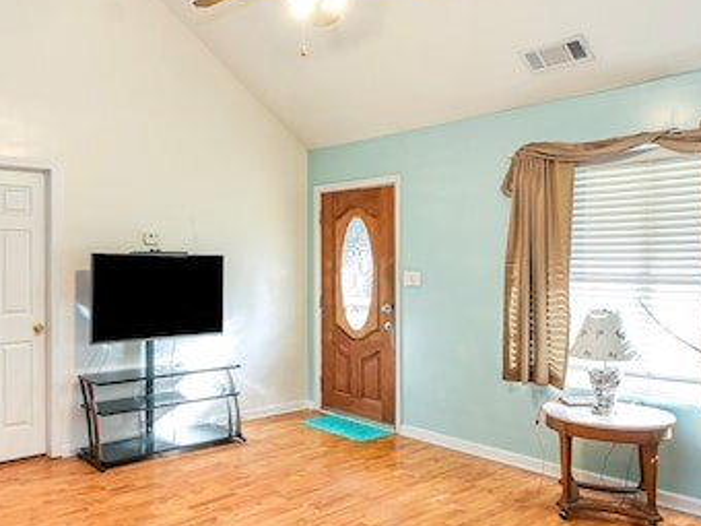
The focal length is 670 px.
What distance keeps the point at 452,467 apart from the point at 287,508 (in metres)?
1.38

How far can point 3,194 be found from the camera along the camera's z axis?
173 inches

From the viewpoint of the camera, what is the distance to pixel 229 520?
356 cm

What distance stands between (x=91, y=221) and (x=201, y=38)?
178 cm

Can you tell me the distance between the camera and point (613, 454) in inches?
168

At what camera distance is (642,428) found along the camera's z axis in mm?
3613

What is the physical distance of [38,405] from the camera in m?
4.51

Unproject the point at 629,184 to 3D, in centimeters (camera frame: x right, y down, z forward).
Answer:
(166, -46, 429)

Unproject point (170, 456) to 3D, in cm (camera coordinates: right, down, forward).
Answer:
(-132, 141, 466)

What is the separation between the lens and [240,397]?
5724 mm

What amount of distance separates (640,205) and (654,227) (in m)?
0.16

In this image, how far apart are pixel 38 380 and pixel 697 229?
4313 millimetres

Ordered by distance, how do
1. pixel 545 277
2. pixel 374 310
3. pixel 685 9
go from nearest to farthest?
pixel 685 9 < pixel 545 277 < pixel 374 310

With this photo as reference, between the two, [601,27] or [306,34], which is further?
[306,34]

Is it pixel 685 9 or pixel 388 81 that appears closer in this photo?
pixel 685 9

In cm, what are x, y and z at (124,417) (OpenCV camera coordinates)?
(-173, 119, 489)

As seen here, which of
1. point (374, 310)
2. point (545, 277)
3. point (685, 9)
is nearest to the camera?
point (685, 9)

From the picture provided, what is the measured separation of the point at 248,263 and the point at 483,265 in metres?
2.03

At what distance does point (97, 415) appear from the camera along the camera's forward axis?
449cm

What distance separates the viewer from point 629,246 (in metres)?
4.28

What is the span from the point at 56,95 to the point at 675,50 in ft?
12.7

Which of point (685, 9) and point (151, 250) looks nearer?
point (685, 9)

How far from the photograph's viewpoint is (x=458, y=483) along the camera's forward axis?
430 cm
